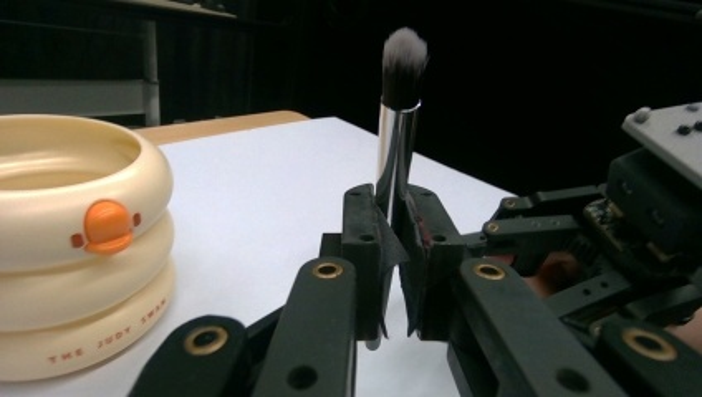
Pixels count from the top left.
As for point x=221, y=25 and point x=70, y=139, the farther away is point x=221, y=25.
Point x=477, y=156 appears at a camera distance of 112.3 cm.
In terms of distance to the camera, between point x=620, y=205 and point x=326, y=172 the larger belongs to point x=326, y=172.
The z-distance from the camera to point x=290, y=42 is 136.3 cm.
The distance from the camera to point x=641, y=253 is 15.9 cm.
